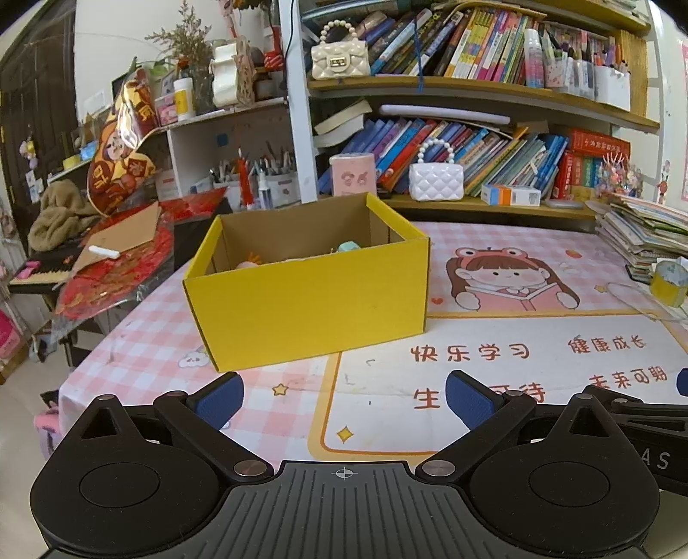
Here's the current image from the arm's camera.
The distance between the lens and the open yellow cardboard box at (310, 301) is three hundred millimetres.
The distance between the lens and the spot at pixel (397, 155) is seven hundred nine millimetres.
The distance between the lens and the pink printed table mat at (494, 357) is three hundred seventeen millimetres.
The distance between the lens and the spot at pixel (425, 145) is six hundred fifty-one millimetres.
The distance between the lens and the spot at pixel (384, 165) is seven hundred twenty-six millimetres.
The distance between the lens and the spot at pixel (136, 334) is three hundred ninety-five millimetres.
